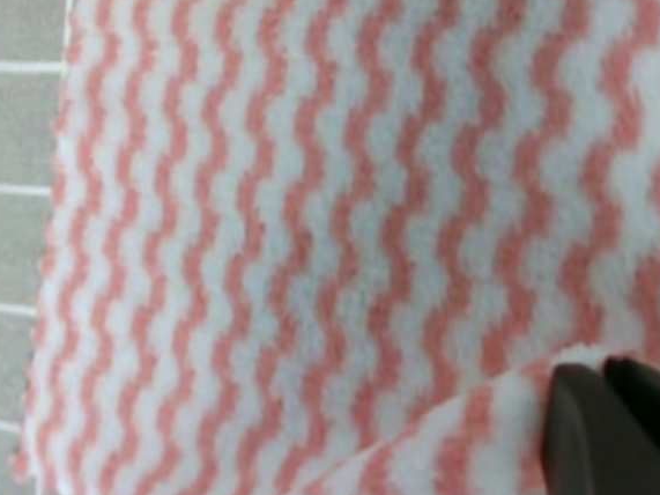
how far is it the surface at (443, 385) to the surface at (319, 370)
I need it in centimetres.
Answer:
3.3 cm.
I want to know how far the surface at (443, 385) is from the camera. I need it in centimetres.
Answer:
16.9 cm.
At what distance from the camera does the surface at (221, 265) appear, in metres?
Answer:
0.195 m.
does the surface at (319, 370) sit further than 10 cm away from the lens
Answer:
Yes.
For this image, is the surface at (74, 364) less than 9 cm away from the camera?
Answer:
No.
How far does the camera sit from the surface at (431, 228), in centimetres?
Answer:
17.1 cm.
